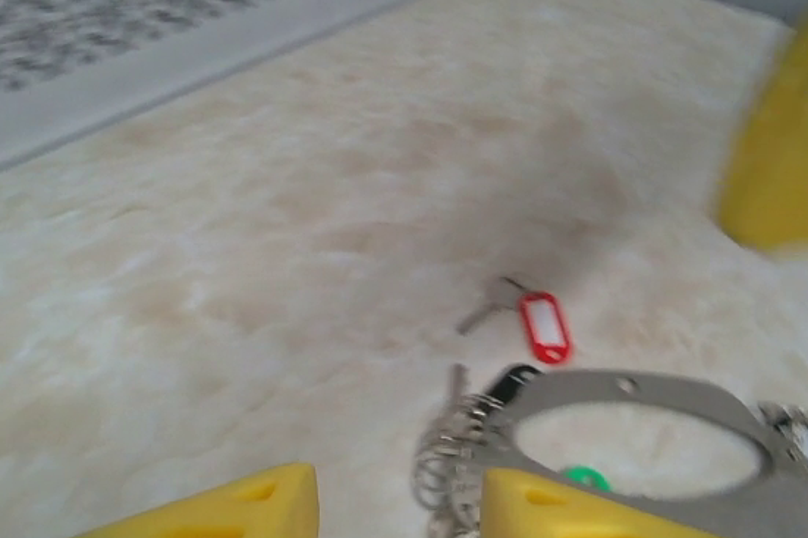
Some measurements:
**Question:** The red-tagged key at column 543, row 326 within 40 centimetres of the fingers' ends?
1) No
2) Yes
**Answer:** 2) Yes

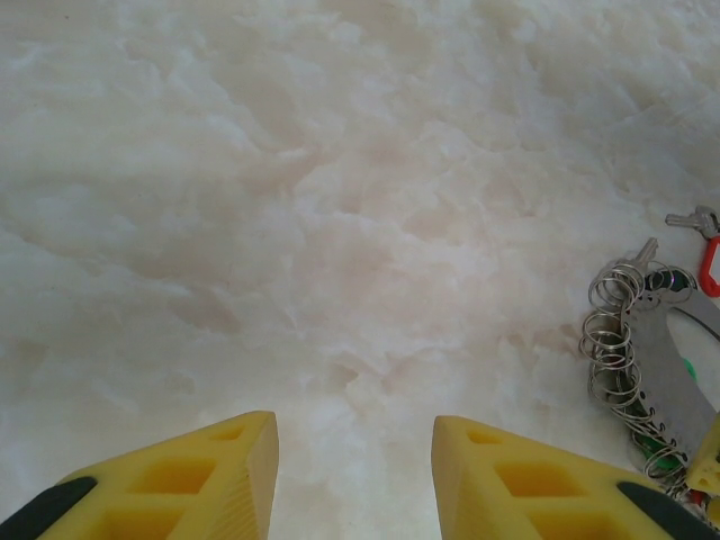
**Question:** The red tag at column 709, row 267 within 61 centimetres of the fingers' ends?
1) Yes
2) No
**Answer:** 1) Yes

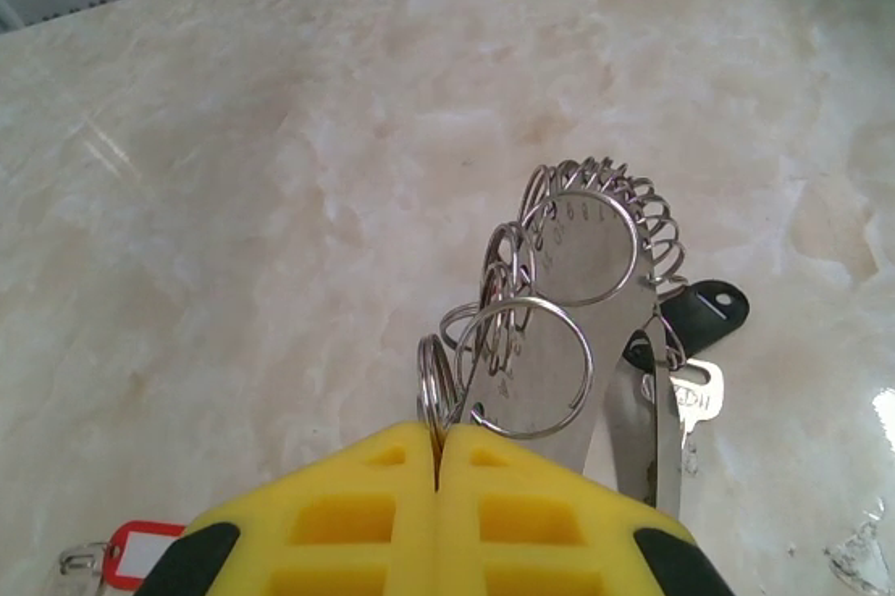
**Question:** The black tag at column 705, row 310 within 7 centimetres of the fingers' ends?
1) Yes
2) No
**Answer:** 2) No

